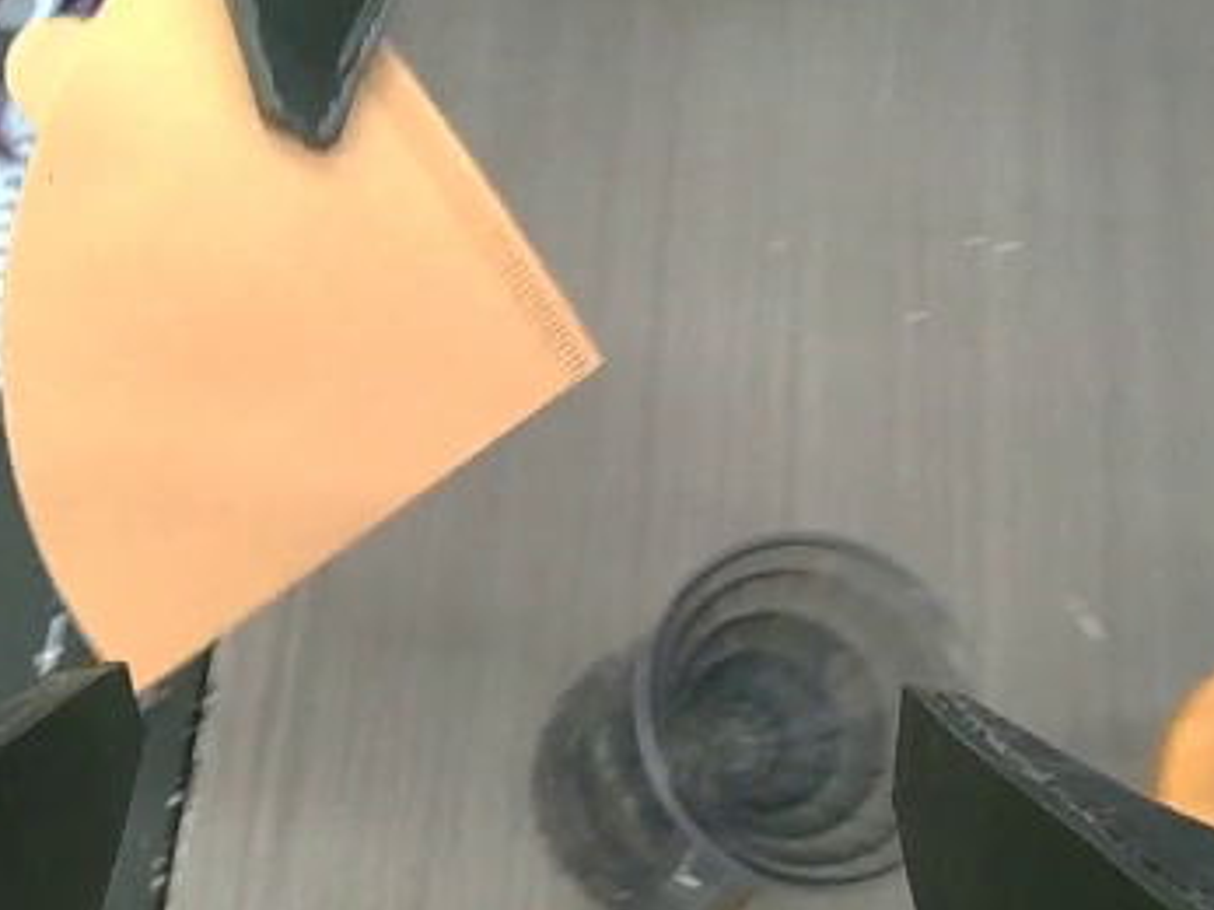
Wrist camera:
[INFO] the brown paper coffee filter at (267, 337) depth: 25.0 centimeters
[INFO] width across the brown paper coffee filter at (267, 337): 9.3 centimeters
